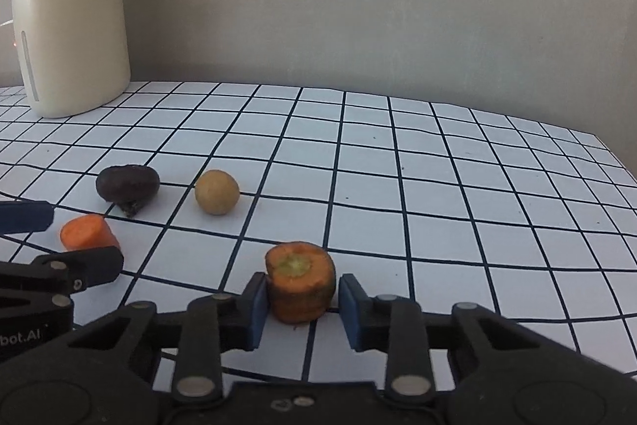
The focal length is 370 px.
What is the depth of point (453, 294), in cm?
17.5
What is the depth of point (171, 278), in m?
0.177
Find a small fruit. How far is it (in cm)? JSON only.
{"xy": [216, 192], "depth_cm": 20.6}
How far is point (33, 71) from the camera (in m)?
0.288
